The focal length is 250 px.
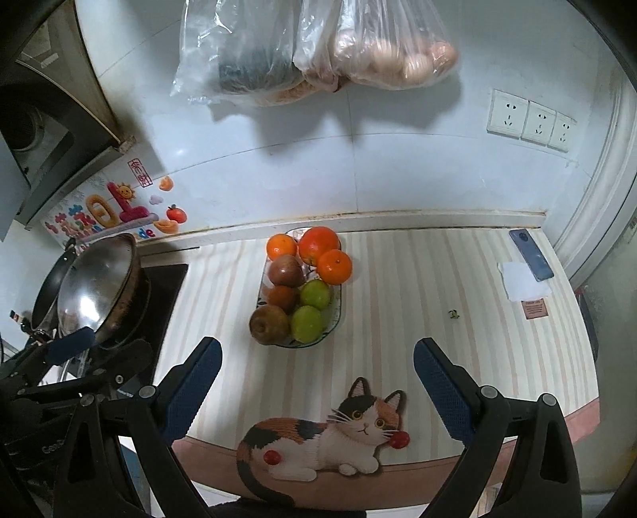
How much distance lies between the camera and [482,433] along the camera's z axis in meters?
0.05

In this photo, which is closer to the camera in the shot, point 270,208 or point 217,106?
point 217,106

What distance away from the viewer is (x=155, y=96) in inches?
11.22

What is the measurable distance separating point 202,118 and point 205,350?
424 millimetres

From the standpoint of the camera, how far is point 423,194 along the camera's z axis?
1.549ft

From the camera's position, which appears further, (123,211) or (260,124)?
(123,211)

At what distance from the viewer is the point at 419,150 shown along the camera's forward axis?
0.39 metres

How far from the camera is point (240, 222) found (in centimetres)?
56.7

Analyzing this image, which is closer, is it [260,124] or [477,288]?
[260,124]

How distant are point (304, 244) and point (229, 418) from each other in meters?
0.35

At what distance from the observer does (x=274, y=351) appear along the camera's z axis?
0.42 meters

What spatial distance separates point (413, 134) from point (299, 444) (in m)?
0.55

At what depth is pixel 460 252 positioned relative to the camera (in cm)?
47.6

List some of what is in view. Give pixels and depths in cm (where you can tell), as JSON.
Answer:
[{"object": "cat-shaped mat", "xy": [331, 434], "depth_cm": 32.0}, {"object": "oval patterned plate", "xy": [337, 317], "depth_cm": 41.4}, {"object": "steel pan lid", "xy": [98, 287]}, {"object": "phone", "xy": [532, 255]}]

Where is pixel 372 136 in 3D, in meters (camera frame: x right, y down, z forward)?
(0.098, -0.235, 0.376)

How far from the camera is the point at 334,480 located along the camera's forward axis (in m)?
0.27

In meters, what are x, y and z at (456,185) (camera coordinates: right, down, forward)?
(0.295, -0.182, 0.438)
